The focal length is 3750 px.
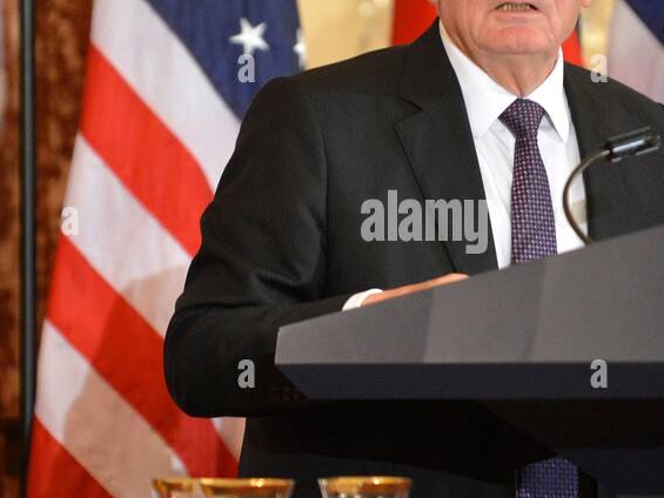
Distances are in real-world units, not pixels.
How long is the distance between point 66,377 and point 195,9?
0.80 m

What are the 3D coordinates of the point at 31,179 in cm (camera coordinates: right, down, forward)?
(-59, -14, 741)

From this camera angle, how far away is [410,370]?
2872 mm

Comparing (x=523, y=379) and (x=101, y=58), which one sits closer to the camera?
(x=523, y=379)

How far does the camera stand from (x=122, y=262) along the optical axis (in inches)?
289

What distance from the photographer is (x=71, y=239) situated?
729 centimetres

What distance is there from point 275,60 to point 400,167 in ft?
10.0

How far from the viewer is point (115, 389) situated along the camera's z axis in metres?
7.31

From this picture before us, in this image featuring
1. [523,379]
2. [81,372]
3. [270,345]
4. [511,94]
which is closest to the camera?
[523,379]

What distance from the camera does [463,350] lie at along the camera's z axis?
2.77 m

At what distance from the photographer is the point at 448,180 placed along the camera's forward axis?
176 inches

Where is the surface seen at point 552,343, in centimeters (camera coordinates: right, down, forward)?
(15, 7, 260)

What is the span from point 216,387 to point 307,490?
1.49 feet

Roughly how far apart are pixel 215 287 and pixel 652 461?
5.37 feet

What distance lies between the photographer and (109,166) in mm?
7346

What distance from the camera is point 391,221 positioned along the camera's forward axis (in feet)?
14.6

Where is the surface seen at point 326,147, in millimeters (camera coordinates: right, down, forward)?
(-7, -123, 4526)

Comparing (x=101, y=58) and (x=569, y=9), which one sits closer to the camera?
(x=569, y=9)

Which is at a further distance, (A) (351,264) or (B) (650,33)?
(B) (650,33)

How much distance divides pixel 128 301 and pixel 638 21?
1443 millimetres

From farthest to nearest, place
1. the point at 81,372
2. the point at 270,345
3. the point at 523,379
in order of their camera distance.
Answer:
the point at 81,372 > the point at 270,345 > the point at 523,379

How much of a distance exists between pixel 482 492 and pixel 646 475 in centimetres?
127

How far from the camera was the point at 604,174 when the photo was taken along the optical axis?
15.3 feet
